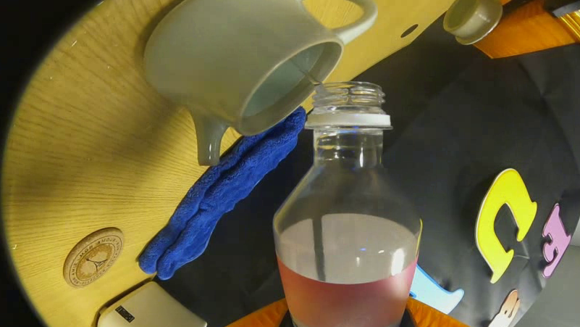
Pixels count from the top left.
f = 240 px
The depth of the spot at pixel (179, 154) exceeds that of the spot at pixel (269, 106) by 4.1 inches.
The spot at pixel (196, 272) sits 16.7 inches from the camera.
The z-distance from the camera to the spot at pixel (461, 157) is 17.2 inches.
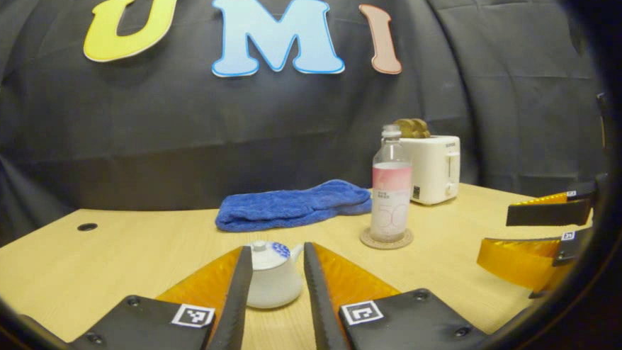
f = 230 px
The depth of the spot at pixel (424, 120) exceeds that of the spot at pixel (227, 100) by 8.6 inches.
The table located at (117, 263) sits 9.7 inches from the camera.
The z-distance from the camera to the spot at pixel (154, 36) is 15.5 inches.
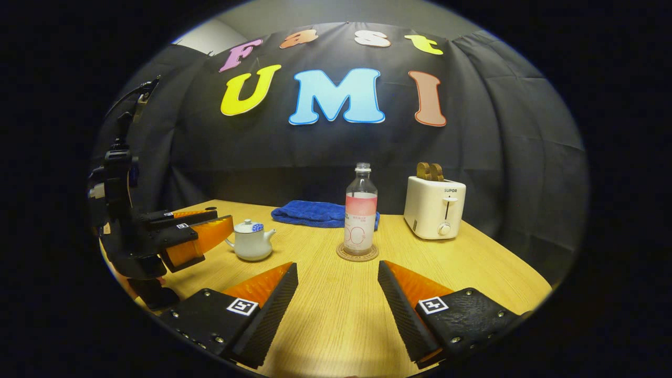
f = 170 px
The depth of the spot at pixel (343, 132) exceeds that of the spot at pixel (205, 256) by 12.6 inches.
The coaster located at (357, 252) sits 11.9 inches from the camera.
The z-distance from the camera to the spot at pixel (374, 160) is 22.3 inches.
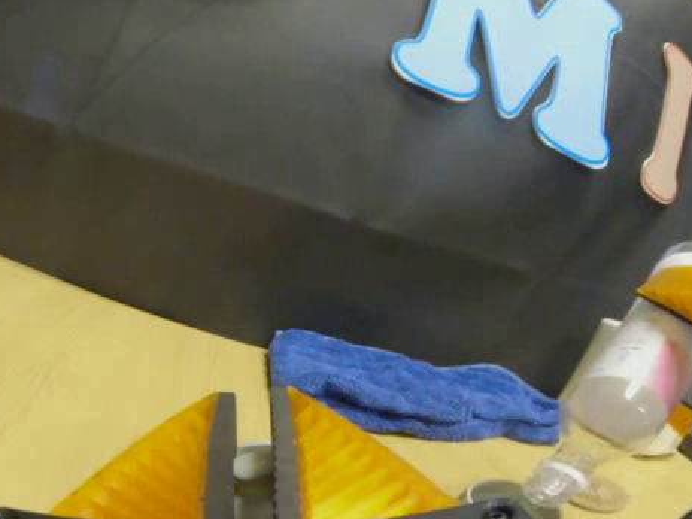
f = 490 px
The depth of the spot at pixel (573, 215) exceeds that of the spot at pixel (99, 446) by 16.0 inches.
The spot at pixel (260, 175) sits 20.0 inches from the camera.
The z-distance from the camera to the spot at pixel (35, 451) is 8.1 inches.
